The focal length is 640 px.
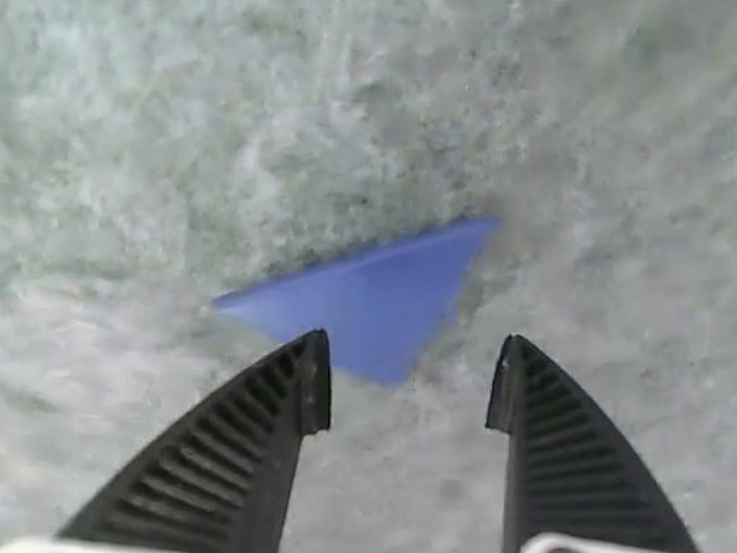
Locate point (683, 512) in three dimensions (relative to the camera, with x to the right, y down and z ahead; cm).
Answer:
(8.9, 6.6, 18.0)

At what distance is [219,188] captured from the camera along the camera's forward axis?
0.495 feet

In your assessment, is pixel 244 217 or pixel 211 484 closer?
pixel 211 484

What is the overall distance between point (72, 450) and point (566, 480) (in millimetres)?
134

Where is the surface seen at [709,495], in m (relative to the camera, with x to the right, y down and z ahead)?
(0.095, 0.061, 0.178)

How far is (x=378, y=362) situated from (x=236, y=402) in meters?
0.06

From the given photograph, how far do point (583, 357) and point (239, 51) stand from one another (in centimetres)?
11.3

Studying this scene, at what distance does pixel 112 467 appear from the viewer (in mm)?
174

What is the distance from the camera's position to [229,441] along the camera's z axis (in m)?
0.10

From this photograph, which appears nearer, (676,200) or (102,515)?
(102,515)

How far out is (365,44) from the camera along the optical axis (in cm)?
14.2

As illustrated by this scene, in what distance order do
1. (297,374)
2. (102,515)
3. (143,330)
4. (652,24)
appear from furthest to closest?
(143,330) > (652,24) > (297,374) > (102,515)

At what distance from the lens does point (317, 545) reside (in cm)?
18.1

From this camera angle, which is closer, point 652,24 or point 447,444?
point 652,24

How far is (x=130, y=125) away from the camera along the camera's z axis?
0.482ft

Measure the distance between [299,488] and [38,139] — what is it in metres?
0.11

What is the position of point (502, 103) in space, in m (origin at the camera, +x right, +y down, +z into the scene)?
(0.031, -0.040, 0.146)

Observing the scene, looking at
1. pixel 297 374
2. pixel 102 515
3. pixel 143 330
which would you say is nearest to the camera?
pixel 102 515

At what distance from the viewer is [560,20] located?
14.1 cm

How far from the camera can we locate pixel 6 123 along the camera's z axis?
0.15 meters

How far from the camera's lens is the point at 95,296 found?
159mm

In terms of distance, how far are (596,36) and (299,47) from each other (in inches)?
2.64

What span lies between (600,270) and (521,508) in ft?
0.29
